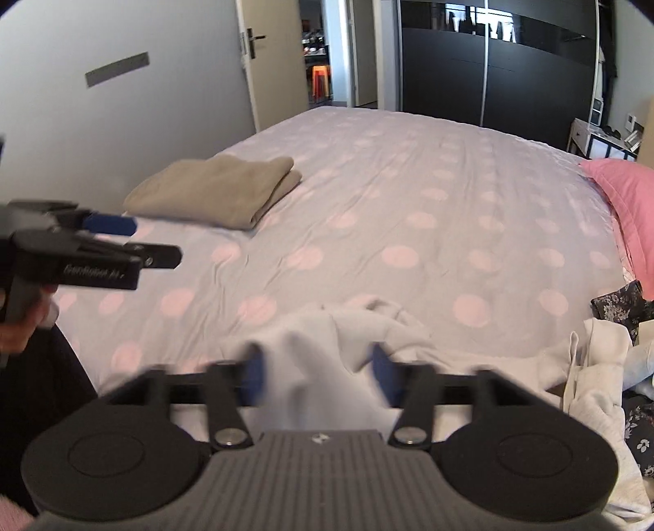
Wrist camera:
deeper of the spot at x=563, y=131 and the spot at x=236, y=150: The spot at x=563, y=131.
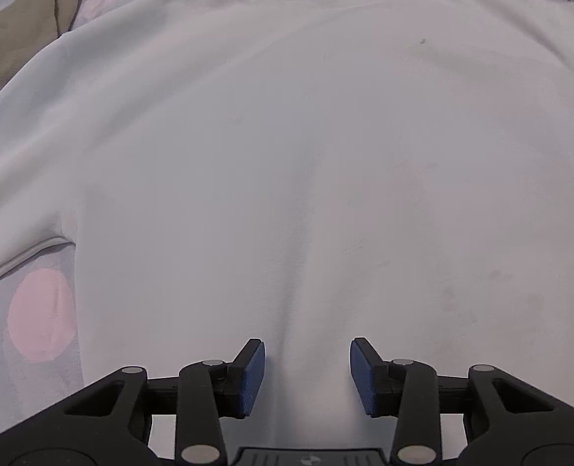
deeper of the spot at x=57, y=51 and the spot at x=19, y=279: The spot at x=57, y=51.
